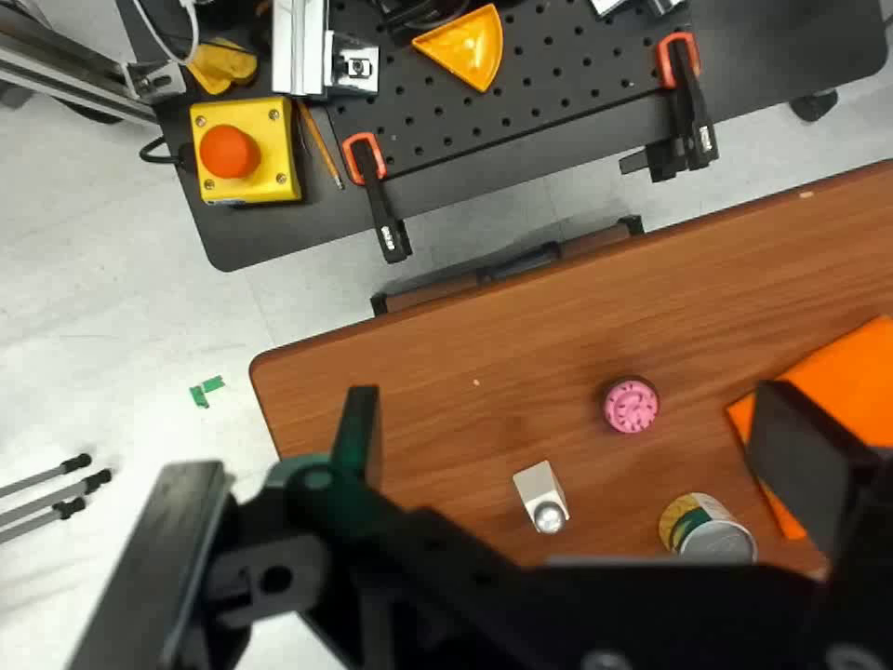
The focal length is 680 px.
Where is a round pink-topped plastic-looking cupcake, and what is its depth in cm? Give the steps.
Position in the image: (632, 406)
Opposite edges: (602, 406), (659, 406)
Apparent size = 659 - 602 = 57 px
Physical size ≈ 4.8 cm
Depth = focal length * physical size / apparent size = 680 * 4.8 / 57 = 57.3 cm
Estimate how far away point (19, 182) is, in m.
1.287
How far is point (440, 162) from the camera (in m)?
0.591
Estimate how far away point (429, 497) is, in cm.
63.2
